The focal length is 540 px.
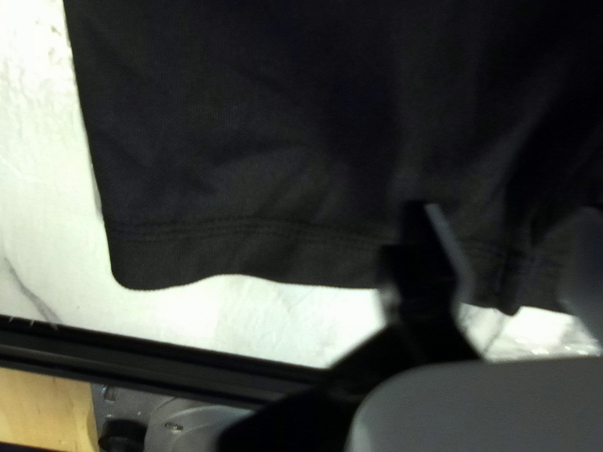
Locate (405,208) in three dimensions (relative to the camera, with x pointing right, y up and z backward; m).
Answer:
(0.029, 0.005, -0.156)

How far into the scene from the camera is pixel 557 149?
0.488ft

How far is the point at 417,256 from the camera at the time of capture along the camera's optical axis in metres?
0.139

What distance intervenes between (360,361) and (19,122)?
125 mm

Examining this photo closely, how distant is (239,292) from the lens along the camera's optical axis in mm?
214

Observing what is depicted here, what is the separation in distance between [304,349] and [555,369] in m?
0.163

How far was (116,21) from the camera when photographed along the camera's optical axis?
133 millimetres

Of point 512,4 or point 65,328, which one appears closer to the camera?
point 512,4

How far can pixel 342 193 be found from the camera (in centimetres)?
16.7

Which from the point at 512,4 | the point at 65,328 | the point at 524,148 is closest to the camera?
the point at 512,4

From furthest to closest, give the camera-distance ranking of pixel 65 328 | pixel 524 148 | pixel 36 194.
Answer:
pixel 65 328 → pixel 36 194 → pixel 524 148

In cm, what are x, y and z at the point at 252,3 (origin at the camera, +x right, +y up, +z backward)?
(-1.2, 5.2, -13.1)

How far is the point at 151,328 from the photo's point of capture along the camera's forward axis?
234mm

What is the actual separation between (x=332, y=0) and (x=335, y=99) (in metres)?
0.026

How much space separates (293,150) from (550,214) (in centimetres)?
7.6

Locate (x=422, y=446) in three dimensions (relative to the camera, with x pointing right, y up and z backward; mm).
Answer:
(16, -29, -72)

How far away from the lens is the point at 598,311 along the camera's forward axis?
0.471 ft

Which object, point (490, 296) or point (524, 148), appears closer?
point (524, 148)

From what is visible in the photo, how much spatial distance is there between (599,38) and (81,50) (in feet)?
0.404

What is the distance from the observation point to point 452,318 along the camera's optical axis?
11.4cm

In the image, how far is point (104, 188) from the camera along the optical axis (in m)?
0.167

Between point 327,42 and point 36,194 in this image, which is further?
point 36,194
